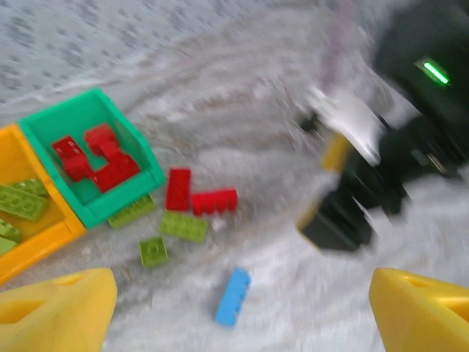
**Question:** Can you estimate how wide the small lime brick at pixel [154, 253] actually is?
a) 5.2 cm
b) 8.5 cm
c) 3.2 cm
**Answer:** c)

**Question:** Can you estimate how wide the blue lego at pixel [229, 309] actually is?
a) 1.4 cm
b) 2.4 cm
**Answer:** b)

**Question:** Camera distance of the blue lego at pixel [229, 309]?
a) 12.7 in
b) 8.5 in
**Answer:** a)

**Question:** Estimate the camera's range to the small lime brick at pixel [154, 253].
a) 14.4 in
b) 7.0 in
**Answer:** a)

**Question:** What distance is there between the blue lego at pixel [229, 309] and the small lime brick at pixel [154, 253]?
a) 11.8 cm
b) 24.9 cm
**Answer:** a)

